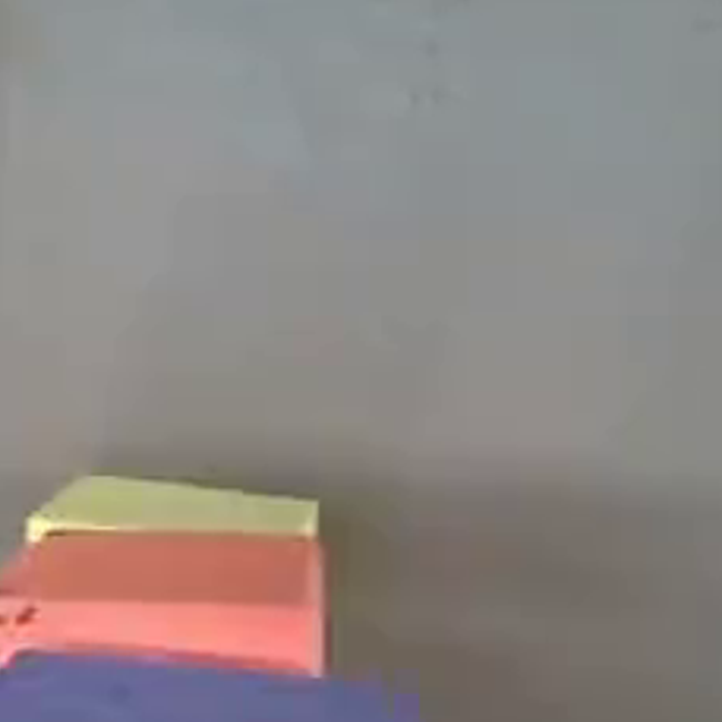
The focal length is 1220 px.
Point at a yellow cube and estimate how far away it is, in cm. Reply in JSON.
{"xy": [99, 502], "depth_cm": 29.3}
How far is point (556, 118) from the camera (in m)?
0.293
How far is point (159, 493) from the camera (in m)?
0.311
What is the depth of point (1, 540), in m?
0.328
